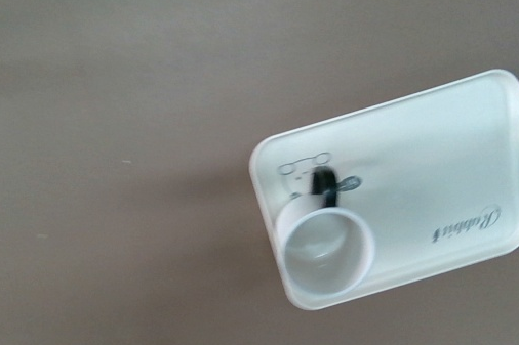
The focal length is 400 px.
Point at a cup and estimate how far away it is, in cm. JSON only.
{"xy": [326, 244], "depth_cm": 47.4}
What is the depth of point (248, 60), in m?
0.408
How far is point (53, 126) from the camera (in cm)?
41.3
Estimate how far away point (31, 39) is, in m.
0.387
